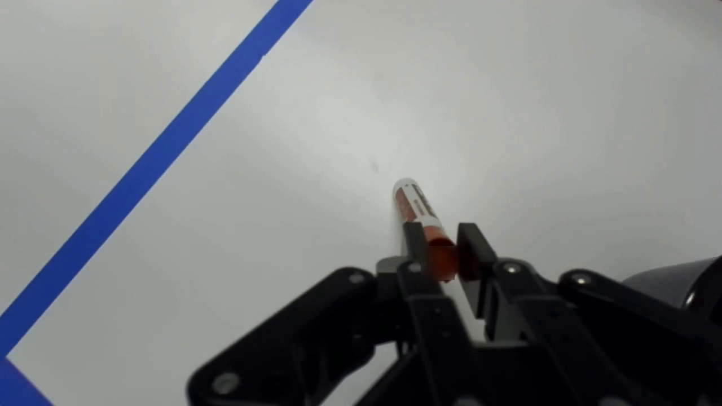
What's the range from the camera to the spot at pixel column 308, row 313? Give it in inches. 4.1 in
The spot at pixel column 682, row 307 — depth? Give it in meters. 0.165 m
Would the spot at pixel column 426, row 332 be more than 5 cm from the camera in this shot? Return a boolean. True
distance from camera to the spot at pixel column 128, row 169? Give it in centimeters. 30.5 cm
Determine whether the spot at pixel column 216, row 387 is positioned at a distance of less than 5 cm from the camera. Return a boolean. False
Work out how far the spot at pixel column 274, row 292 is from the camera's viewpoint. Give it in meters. 0.272 m
